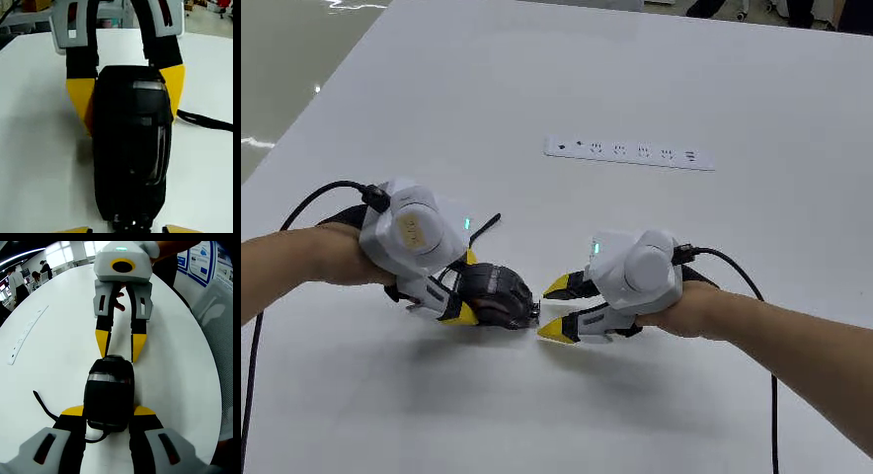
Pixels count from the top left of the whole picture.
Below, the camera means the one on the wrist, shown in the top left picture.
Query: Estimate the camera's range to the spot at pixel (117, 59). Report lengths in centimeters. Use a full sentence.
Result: The camera is separated from the spot at pixel (117, 59) by 34.8 centimeters.
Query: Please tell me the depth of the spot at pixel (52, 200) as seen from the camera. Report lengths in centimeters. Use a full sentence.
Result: Along the camera's viewing axis, the spot at pixel (52, 200) is 15.0 centimeters out.
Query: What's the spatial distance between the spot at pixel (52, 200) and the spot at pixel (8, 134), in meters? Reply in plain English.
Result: Straight-line distance, the spot at pixel (52, 200) to the spot at pixel (8, 134): 0.095 meters.
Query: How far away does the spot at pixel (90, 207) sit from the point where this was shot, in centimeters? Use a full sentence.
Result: In this image, the depth of the spot at pixel (90, 207) is roughly 14.7 centimeters.
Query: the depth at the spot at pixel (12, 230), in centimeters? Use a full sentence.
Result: Looking through the camera, the spot at pixel (12, 230) is about 12.8 centimeters away.
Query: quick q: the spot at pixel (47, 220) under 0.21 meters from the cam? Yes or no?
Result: Yes
